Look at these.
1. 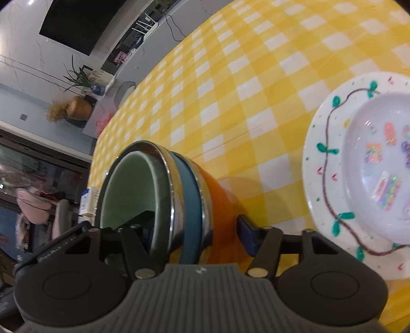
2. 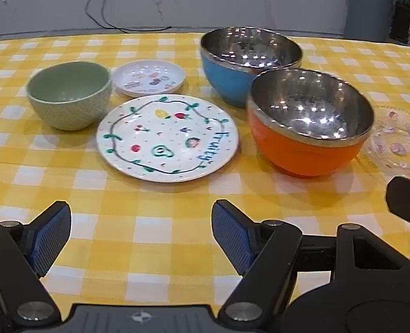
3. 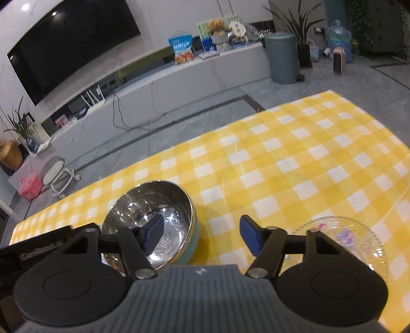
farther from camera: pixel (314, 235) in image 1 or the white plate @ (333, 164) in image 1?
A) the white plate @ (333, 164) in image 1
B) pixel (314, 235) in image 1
A
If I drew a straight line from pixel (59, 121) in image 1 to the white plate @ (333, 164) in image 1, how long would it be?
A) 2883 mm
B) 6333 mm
A
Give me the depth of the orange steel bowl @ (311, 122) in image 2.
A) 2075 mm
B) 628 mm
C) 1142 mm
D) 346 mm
D
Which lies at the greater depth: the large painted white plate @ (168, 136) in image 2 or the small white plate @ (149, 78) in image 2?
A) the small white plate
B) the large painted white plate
A
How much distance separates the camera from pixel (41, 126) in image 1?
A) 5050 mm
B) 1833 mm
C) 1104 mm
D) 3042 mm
B
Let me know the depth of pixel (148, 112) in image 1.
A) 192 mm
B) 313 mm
B
